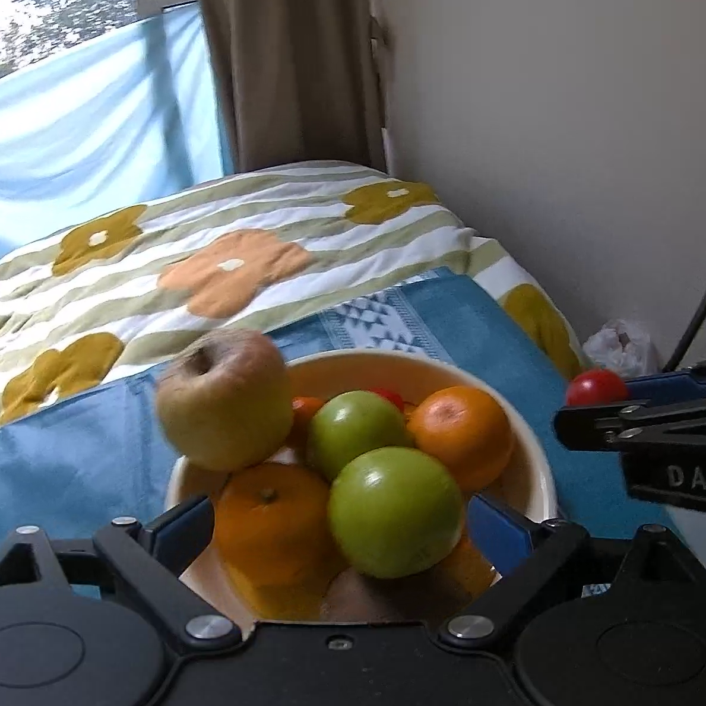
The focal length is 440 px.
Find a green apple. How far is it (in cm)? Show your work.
Position in the image: (395, 506)
Edge pixels: (336, 540), (455, 481)
Size in pixels = √((455 - 336)² + (540 - 481)²) = 133 px
Actual size ≈ 5.3 cm
Distance from the camera = focal length · actual size / size in pixels = 440 · 5.3 / 133 = 17.5 cm
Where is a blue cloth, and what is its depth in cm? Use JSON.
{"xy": [111, 122], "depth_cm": 111.2}
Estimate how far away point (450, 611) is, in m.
0.171
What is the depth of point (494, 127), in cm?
84.0
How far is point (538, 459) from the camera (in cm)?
22.1
